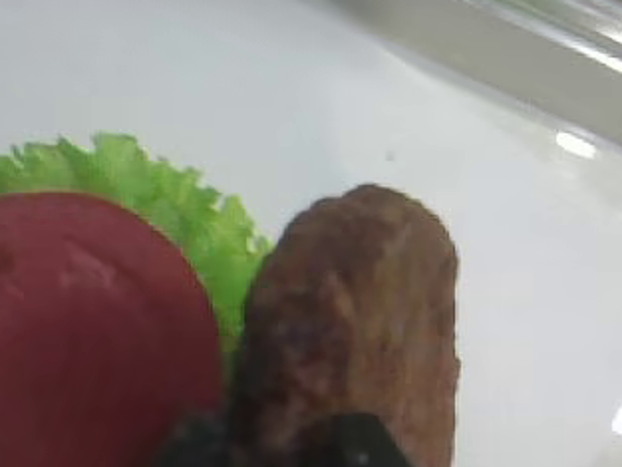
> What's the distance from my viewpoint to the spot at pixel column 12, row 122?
26.2 centimeters or so.
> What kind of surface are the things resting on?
They are on a plain, shiny white surface.
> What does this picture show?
It shows a close-up of a brown patty next to a smooth, round red item and some light-green lettuce.
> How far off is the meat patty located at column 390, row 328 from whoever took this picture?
12.6 centimeters or so.
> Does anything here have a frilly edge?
Yes, the light-green lettuce has a frilly edge.
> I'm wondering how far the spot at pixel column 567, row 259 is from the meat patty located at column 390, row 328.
Best guess: 16.9 centimeters.
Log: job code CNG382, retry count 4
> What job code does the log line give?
CNG382
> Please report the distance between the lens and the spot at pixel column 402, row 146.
Approximately 28.1 centimeters.
